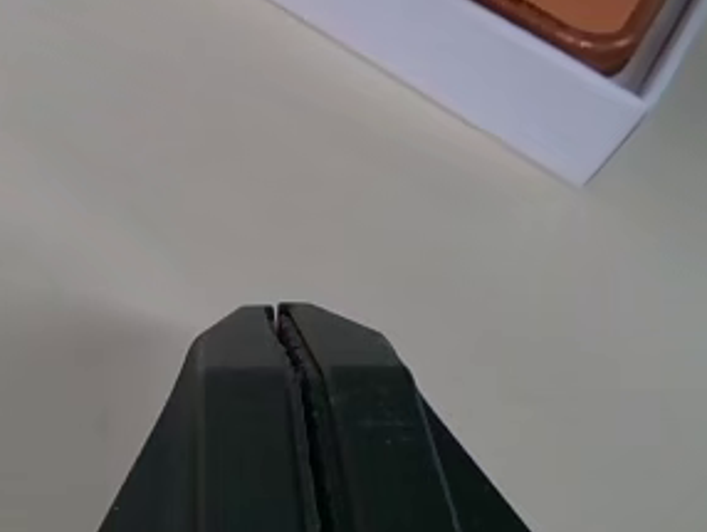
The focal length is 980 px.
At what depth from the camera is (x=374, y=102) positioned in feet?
0.543

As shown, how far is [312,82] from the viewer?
16.3 cm

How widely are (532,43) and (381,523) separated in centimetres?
11.3

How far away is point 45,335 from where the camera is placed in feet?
0.389

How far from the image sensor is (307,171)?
0.153 m

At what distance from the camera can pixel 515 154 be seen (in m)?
0.171

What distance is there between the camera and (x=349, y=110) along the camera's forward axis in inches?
6.41

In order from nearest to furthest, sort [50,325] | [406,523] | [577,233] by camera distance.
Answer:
1. [406,523]
2. [50,325]
3. [577,233]

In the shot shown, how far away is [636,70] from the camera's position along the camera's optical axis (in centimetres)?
16.9

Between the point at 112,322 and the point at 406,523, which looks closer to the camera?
the point at 406,523

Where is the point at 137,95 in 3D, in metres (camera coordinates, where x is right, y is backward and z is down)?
(-0.034, -0.149, -0.027)

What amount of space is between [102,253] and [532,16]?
8.1 centimetres

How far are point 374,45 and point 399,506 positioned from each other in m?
0.116

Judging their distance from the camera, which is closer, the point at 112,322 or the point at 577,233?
the point at 112,322

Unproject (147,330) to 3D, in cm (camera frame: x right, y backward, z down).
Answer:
(-2.7, -12.5, 0.8)

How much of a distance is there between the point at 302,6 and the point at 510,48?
3.5cm

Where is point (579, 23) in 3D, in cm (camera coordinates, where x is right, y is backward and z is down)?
(3.6, -16.5, -3.9)

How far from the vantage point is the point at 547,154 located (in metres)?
0.170

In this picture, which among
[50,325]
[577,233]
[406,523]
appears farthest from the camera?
[577,233]

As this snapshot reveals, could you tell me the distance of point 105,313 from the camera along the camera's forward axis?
0.407 ft

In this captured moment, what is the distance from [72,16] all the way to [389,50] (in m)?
0.053

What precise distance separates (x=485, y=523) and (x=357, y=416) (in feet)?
0.037

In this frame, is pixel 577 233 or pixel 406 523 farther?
pixel 577 233
